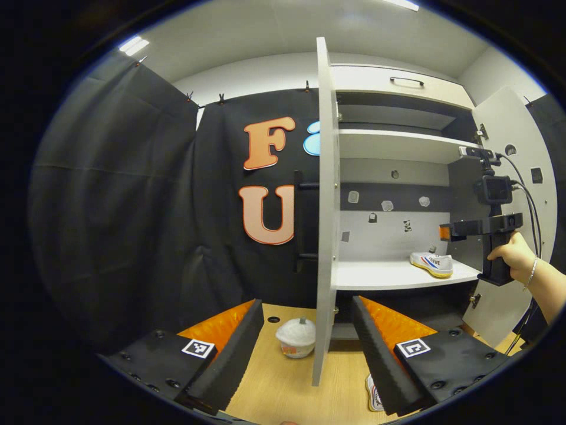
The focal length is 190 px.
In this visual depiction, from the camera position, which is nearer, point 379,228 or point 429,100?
point 429,100

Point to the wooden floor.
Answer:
(289, 383)

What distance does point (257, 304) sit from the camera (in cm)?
13.7

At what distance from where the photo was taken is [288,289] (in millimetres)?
888

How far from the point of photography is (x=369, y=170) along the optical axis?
0.631m

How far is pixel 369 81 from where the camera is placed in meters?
0.384

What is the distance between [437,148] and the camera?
37.8cm

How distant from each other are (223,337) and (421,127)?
860mm

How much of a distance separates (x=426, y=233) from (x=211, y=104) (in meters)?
1.368

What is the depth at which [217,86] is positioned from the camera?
1.057 m

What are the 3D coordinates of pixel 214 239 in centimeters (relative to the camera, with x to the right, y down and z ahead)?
(-36.0, 15.6, 92.9)

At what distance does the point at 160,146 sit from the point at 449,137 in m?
1.257

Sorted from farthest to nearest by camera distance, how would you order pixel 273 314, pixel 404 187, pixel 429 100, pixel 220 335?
pixel 273 314 > pixel 404 187 > pixel 429 100 > pixel 220 335

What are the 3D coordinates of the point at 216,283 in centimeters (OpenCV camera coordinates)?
(-36.5, 41.8, 89.6)

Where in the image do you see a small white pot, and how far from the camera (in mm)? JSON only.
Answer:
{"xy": [296, 337], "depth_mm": 497}

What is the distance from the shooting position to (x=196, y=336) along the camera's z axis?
8.1 centimetres

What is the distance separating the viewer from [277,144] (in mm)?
842

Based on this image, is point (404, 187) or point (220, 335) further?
point (404, 187)

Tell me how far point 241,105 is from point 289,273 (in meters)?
1.073
